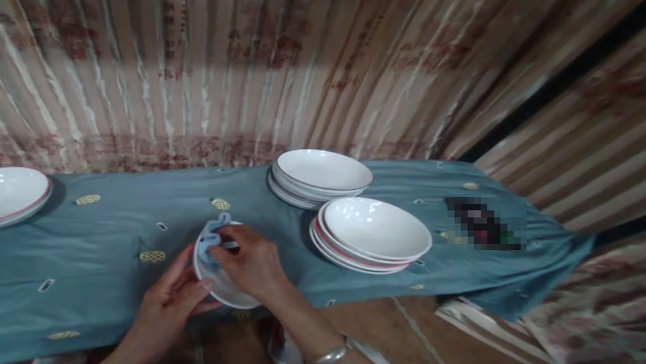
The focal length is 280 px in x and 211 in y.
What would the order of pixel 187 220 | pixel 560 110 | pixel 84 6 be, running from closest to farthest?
pixel 187 220 < pixel 84 6 < pixel 560 110

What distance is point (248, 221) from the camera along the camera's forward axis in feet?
1.636

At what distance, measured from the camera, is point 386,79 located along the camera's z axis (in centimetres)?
113.2

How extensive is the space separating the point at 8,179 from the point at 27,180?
0.036 m

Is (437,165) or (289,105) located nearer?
(437,165)

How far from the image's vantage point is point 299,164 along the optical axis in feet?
1.813

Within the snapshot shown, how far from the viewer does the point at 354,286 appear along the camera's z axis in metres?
0.477

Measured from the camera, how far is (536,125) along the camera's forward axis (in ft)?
3.847

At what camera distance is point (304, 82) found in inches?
38.45

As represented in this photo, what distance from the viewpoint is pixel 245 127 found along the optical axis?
1024 millimetres

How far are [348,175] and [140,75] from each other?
74.5 centimetres

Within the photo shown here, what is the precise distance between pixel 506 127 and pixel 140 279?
0.925m

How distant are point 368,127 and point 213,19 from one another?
75.5 centimetres

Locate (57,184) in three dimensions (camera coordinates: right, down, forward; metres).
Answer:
(-0.491, 0.004, 0.409)

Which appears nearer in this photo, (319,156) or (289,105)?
(319,156)

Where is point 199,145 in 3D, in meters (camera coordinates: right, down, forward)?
(-0.484, -0.199, 1.047)

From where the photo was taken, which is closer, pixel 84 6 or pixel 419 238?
pixel 419 238

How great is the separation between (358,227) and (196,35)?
0.795 meters

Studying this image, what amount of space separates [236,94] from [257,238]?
811mm

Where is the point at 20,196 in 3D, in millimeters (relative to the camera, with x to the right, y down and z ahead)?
(-457, 27, 314)

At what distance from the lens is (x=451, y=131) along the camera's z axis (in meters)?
1.316

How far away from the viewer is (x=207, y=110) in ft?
3.179

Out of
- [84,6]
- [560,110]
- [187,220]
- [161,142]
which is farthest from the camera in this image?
[560,110]
